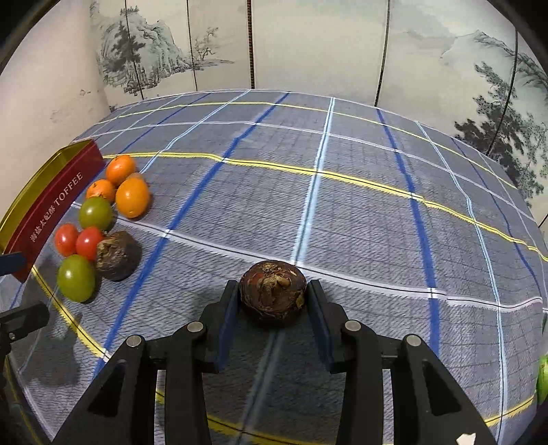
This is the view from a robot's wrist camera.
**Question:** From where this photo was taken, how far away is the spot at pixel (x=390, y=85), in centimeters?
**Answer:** That's 52.6 centimeters.

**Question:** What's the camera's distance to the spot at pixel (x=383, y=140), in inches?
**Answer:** About 10.3 inches from the camera.

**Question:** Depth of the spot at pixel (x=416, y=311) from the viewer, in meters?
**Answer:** The spot at pixel (x=416, y=311) sits about 0.111 meters away.

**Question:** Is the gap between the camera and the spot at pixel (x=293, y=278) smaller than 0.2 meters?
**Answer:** Yep.

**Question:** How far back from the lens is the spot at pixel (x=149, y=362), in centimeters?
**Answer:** Roughly 6.0 centimeters from the viewpoint.

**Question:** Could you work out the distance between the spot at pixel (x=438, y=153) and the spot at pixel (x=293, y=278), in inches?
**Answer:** They're about 13.9 inches apart.

